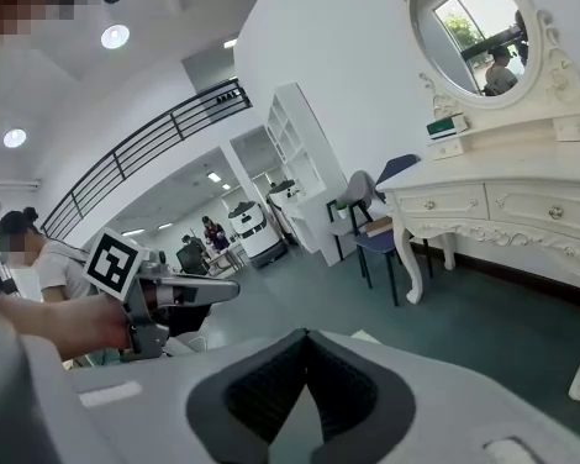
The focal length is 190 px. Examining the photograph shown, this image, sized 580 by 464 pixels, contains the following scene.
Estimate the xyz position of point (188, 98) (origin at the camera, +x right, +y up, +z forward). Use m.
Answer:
(-2.105, 2.714, 3.185)

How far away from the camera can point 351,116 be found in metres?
1.251

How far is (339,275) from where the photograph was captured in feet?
5.553

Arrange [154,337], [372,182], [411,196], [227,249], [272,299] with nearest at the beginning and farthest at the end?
[154,337] < [411,196] < [372,182] < [272,299] < [227,249]

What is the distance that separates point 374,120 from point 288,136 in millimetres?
1112

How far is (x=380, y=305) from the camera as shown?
110.7cm

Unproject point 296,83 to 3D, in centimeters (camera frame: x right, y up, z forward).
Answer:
(3.8, 148.6, 161.2)

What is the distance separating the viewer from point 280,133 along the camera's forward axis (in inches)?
83.92

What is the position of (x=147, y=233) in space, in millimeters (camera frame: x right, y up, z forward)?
(-3834, -9, 4470)

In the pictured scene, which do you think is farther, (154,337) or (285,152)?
(285,152)

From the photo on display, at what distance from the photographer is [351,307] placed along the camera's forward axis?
4.087 feet

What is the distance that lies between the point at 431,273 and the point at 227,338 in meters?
1.894

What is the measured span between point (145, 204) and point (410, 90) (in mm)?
4659

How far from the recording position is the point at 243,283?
9.430 feet

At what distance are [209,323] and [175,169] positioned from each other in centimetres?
279.3

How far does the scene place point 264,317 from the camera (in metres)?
1.729

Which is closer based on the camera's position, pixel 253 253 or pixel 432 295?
pixel 432 295

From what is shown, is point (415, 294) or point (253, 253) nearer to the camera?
point (415, 294)

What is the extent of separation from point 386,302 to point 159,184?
411.2 cm

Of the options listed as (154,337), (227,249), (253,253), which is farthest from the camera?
(227,249)

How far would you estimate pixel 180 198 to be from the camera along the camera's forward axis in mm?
4241

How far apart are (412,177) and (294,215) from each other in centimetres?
156.9

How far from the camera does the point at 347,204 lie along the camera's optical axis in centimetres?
169.0
